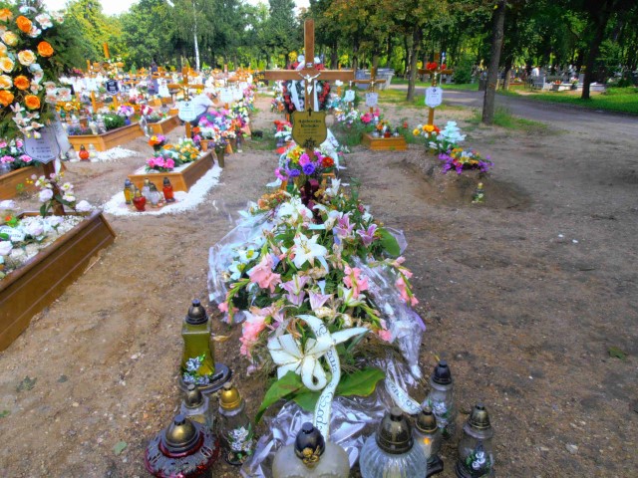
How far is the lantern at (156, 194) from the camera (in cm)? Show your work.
Edge pixels: (152, 182), (154, 207)
Physical size ~ 27.9 cm
Size in the image = sqrt((154 - 152)**2 + (207 - 182)**2) = 25 px
Focal length ~ 440 px
Distance from the camera = focal length * physical size / size in the image = 440 * 27.9 / 25 = 491.0 cm
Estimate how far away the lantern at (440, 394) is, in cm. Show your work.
Edge pixels: (439, 361), (445, 438)
Physical size ~ 32.7 cm
Size in the image = sqrt((445 - 439)**2 + (438 - 361)**2) = 77 px
Distance from the camera = focal length * physical size / size in the image = 440 * 32.7 / 77 = 186.9 cm
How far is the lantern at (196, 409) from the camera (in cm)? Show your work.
Edge pixels: (187, 385), (212, 430)
Physical size ~ 20.8 cm
Size in the image = sqrt((212 - 187)**2 + (430 - 385)**2) = 51 px
Distance from the camera = focal length * physical size / size in the image = 440 * 20.8 / 51 = 179.5 cm
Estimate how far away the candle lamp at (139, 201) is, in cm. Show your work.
Edge pixels: (138, 189), (137, 211)
Physical size ~ 24.1 cm
Size in the image = sqrt((138 - 137)**2 + (211 - 189)**2) = 22 px
Distance from the camera = focal length * physical size / size in the image = 440 * 24.1 / 22 = 482.0 cm
